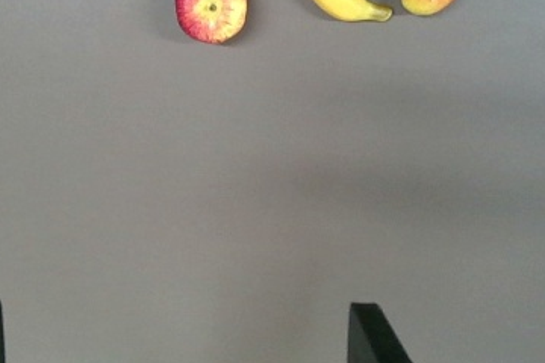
Give the straight-line distance between the apple at pixel (211, 8) and the tool tip.
[A] 0.44 m
[B] 0.66 m
Answer: [A]
